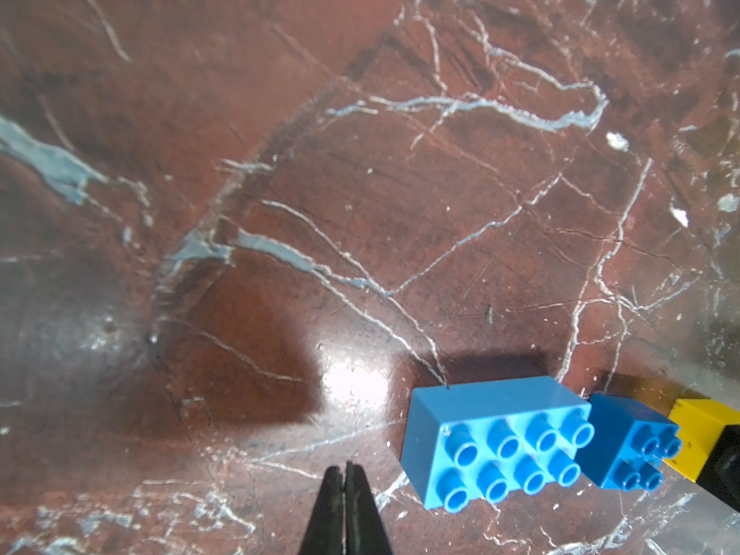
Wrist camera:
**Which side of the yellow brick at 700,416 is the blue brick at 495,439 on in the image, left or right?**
left

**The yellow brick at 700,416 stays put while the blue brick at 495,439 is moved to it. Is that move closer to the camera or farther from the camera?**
farther

